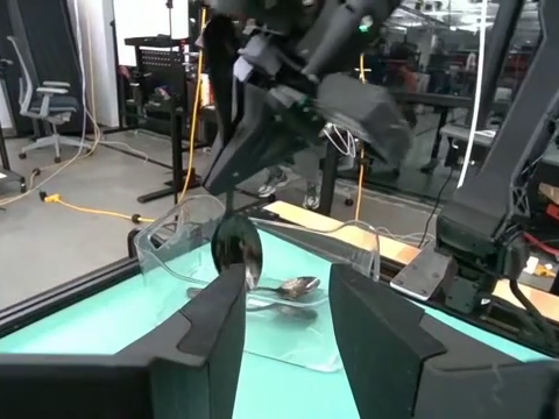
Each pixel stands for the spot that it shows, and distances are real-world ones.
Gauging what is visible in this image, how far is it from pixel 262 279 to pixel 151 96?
2.376 m

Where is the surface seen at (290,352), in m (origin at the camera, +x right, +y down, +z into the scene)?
(0.011, 0.154, 0.408)

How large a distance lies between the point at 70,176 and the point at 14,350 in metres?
3.167

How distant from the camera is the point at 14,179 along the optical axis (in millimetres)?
2623

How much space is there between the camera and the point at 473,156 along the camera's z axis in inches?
32.63

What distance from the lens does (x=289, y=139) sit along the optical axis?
0.249 m

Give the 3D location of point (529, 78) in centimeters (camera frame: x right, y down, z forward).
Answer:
(26.1, -13.8, 41.5)

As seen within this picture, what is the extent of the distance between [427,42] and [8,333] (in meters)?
3.550

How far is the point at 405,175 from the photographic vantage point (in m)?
3.568

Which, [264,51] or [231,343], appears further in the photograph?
[264,51]

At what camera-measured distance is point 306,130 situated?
0.239 metres

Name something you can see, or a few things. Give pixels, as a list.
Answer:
- tray (181,239)

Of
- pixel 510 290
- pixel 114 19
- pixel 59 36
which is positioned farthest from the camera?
pixel 114 19

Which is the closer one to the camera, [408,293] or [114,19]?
[408,293]

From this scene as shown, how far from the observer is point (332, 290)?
4.05 inches

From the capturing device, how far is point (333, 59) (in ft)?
0.736

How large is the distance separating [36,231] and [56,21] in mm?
2126

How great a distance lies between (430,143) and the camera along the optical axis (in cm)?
356.8
